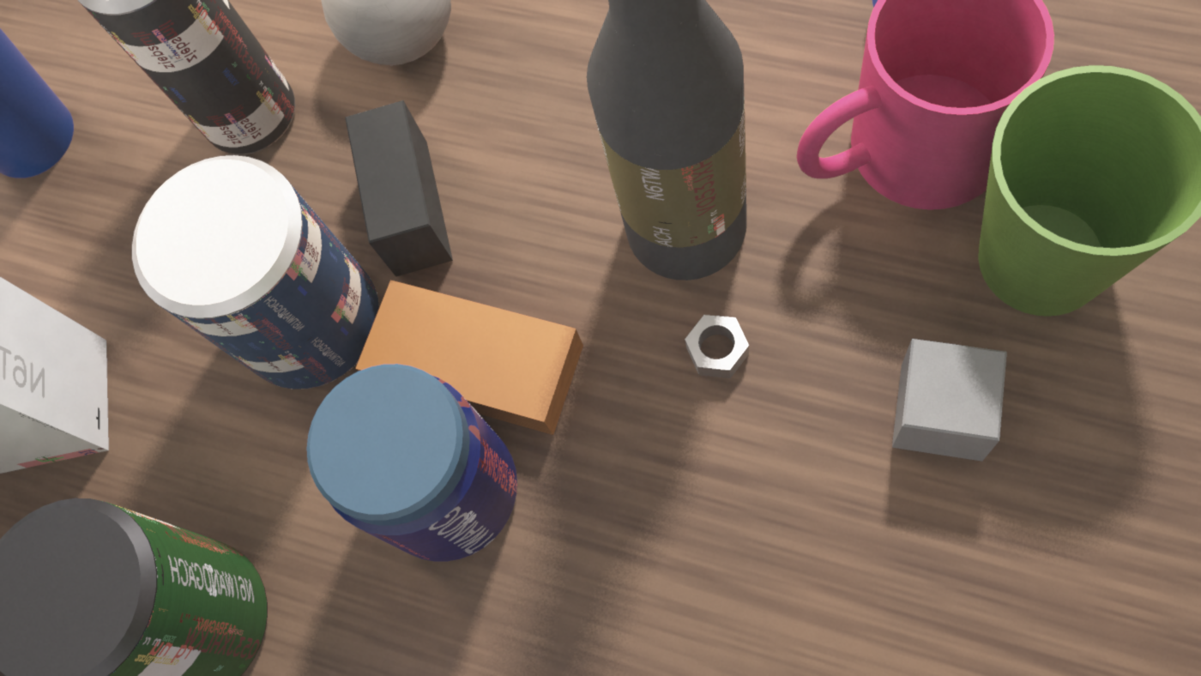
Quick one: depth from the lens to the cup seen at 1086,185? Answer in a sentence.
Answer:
The z-distance from the camera to the cup seen at 1086,185 is 51 cm.
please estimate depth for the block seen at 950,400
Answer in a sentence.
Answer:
From the viewpoint of this photo, the block seen at 950,400 is 47 cm away.
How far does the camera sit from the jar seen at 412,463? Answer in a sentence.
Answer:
Looking through the camera, the jar seen at 412,463 is about 43 cm away.
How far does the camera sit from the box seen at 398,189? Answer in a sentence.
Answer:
Measured from the camera, the box seen at 398,189 is 53 cm away.
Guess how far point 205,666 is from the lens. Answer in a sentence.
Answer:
As far as I can tell, point 205,666 is 47 cm from the camera.
